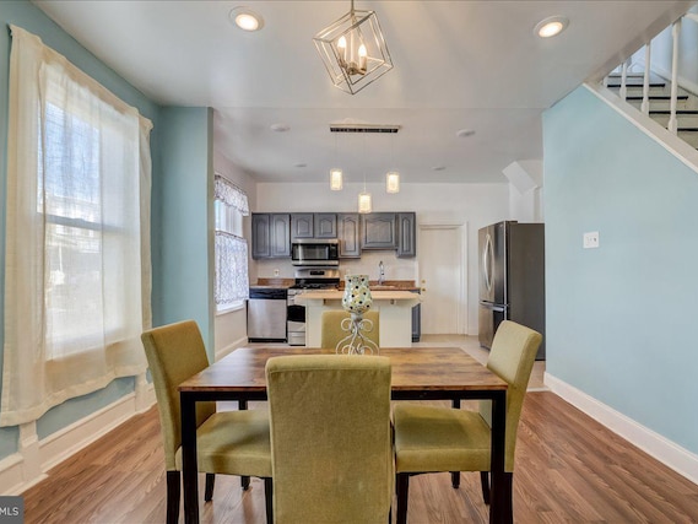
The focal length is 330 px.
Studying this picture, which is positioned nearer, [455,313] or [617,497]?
[617,497]

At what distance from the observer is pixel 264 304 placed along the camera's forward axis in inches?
197

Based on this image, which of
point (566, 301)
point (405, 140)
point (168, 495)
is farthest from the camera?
point (405, 140)

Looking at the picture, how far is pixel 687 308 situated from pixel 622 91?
160 centimetres

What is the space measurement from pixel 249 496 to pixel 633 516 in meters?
1.86

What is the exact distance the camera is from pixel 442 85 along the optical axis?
2.65 m

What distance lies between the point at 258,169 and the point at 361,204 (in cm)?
197

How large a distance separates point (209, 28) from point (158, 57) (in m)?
0.52

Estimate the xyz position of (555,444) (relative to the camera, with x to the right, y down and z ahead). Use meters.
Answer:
(1.36, 1.21, 2.29)

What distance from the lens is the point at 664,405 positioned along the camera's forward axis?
213 centimetres

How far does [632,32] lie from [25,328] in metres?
3.88

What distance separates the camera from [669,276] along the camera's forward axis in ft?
6.99

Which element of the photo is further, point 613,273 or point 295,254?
point 295,254

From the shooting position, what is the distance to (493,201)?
229 inches

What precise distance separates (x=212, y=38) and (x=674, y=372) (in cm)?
344

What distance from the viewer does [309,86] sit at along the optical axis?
262 centimetres

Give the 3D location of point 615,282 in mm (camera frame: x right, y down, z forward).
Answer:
(1916, 151, 2523)

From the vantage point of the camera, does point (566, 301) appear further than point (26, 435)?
Yes

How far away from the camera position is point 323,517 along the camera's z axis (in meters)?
1.10

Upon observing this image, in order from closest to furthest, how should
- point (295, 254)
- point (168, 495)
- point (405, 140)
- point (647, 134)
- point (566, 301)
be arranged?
point (168, 495) < point (647, 134) < point (566, 301) < point (405, 140) < point (295, 254)

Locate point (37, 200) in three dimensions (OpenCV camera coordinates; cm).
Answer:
(-167, -33, 169)

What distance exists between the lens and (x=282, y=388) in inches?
39.9

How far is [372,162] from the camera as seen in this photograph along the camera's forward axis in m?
4.67
